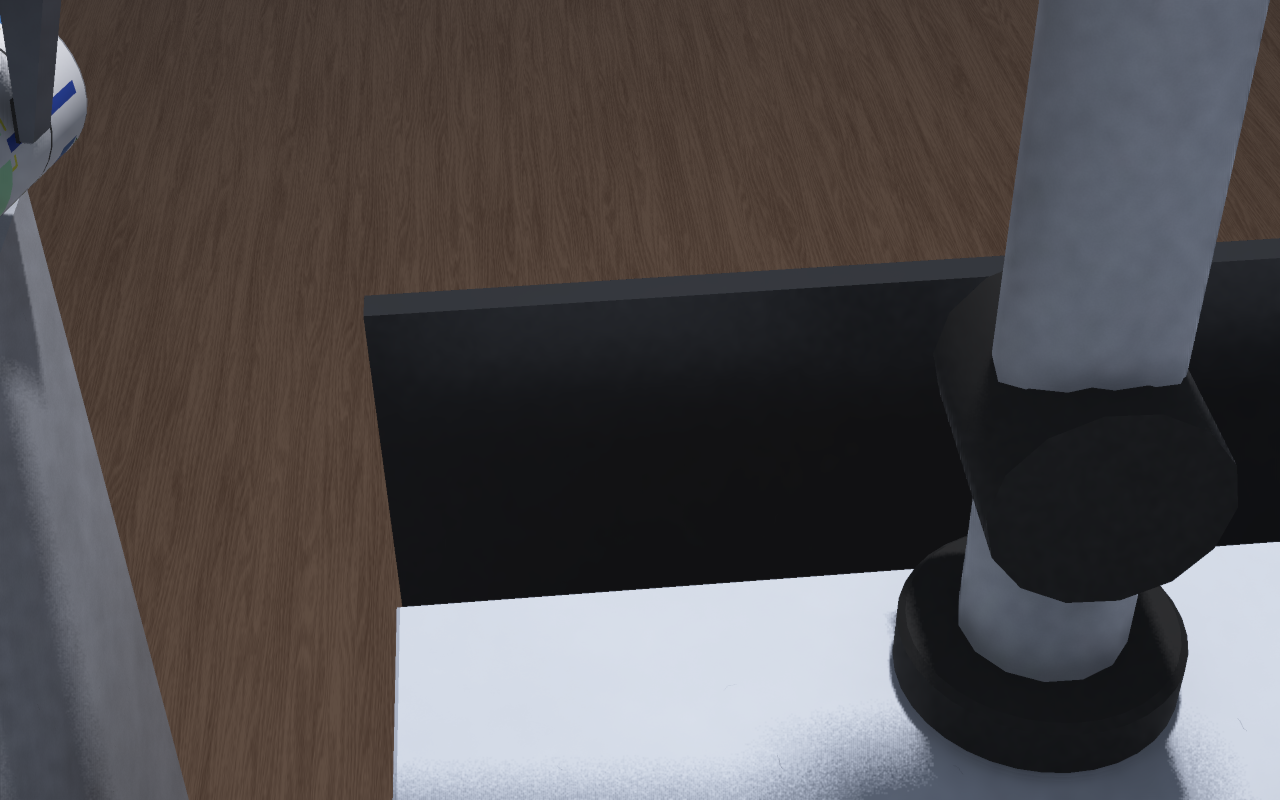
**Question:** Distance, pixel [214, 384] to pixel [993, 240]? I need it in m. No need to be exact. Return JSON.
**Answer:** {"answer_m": 1.1}

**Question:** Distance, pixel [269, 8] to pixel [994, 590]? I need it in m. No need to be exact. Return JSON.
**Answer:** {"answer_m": 2.6}

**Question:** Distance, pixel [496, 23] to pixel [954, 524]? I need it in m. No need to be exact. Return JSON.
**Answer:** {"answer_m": 2.2}

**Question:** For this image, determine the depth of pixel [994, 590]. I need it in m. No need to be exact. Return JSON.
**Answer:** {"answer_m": 0.8}

